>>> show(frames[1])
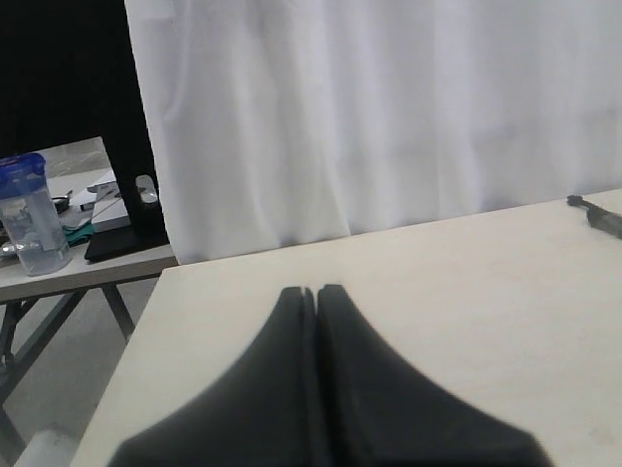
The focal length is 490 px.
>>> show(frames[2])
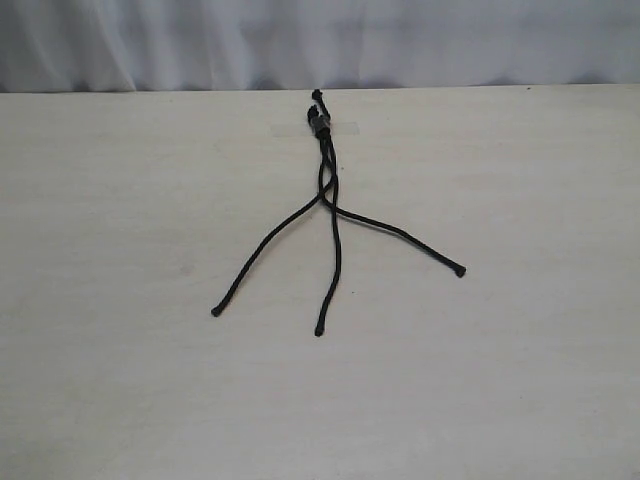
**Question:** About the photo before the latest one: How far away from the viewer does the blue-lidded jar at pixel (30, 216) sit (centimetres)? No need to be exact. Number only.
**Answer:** 78

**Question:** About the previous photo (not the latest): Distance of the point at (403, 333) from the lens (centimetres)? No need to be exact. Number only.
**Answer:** 48

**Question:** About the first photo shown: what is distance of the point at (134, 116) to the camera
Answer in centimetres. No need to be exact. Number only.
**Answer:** 74

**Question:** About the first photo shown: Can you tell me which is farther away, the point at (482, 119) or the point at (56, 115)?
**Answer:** point at (56, 115)

